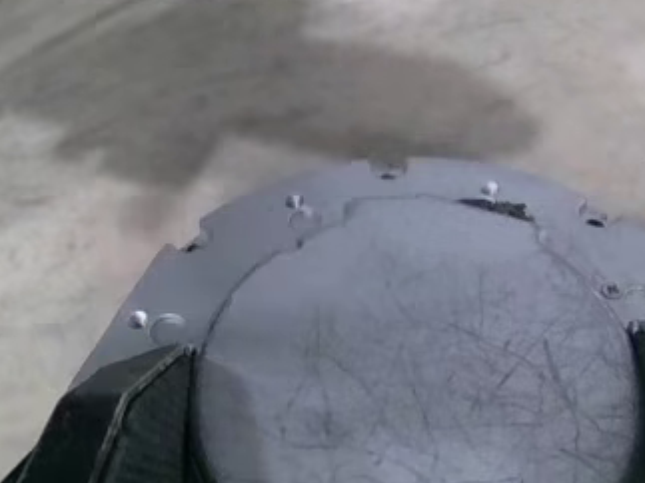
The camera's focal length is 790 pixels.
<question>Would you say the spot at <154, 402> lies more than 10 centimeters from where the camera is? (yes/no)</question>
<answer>no</answer>
